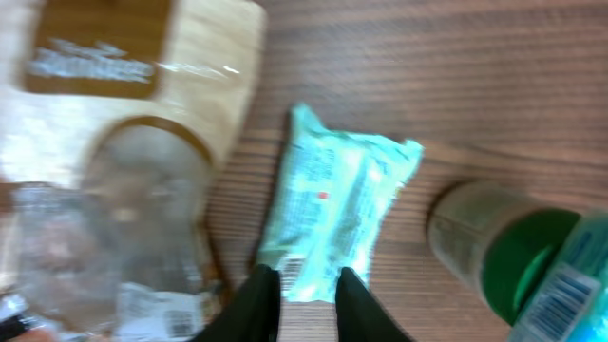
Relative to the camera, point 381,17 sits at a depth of 18 cm.
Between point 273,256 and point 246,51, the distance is 12 cm.
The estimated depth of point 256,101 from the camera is 19 cm.
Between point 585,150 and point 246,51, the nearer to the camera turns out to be point 246,51.
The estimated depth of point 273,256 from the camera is 19 cm.
